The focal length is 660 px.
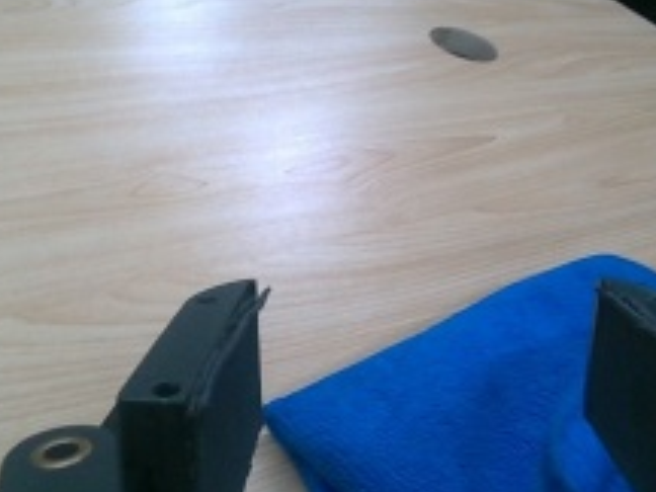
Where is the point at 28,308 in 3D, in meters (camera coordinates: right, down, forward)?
(-0.096, 0.020, 0.216)

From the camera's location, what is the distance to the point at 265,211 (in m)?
0.278

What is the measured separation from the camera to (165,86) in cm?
33.6

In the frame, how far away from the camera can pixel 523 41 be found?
0.489 metres

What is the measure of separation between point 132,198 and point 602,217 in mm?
227

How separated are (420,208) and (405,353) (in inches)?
4.33

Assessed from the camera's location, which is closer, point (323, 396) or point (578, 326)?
point (323, 396)

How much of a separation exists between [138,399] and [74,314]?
16.0 cm

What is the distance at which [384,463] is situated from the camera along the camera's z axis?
6.83 inches

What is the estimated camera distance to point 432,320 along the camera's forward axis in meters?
0.249

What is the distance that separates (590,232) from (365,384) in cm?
17.7

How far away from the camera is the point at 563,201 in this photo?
1.095ft

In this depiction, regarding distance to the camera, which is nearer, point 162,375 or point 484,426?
point 162,375

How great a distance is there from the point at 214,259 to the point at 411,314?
0.077 meters

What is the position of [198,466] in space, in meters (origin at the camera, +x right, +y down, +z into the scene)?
(-0.014, 0.024, 0.071)

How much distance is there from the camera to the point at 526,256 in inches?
11.55

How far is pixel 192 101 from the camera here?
330 millimetres

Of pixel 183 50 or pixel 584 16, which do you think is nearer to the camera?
pixel 183 50

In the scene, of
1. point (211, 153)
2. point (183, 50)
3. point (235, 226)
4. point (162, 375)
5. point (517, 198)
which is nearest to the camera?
point (162, 375)

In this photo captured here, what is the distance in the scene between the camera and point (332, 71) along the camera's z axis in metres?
0.386

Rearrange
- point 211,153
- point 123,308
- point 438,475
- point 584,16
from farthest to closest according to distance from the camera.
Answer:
1. point 584,16
2. point 211,153
3. point 123,308
4. point 438,475

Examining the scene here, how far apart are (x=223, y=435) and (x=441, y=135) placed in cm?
30.0

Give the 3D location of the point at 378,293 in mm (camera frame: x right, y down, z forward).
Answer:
(20, 19, 255)
